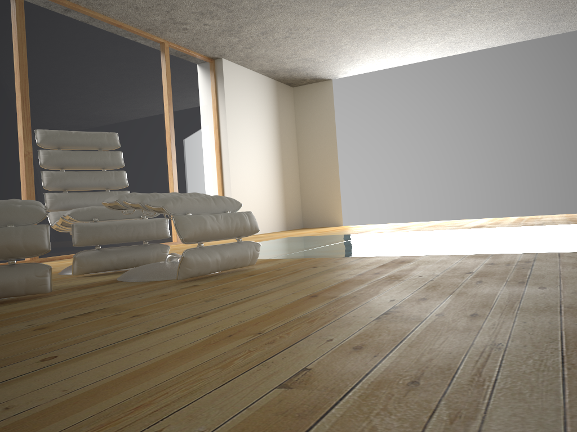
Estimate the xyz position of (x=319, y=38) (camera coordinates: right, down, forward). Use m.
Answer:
(0.39, -2.05, 6.30)

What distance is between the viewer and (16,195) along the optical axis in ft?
13.7

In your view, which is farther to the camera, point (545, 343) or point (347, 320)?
point (347, 320)

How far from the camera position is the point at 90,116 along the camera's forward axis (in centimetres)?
493

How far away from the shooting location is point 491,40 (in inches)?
270

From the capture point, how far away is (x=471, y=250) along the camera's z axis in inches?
109

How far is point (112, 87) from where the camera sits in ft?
17.1

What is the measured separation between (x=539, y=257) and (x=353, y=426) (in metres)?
1.89

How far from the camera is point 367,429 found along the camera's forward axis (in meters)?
0.62

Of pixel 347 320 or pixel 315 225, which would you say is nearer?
pixel 347 320

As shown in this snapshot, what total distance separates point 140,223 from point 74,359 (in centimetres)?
195

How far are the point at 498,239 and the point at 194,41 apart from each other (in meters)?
4.37

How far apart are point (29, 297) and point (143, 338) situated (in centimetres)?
114

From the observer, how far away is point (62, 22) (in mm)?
4725

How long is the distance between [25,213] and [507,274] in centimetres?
195

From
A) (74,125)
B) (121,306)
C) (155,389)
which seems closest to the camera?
(155,389)

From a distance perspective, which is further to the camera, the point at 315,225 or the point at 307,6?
the point at 315,225

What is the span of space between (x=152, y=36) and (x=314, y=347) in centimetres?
551

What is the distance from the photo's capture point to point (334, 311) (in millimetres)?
1352

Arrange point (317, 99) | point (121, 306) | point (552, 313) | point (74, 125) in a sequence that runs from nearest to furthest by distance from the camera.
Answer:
1. point (552, 313)
2. point (121, 306)
3. point (74, 125)
4. point (317, 99)

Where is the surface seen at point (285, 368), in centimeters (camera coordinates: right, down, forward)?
(0, 30, 89)

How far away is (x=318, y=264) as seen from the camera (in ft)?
8.45

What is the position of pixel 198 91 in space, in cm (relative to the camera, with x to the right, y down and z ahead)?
(-117, -143, 652)
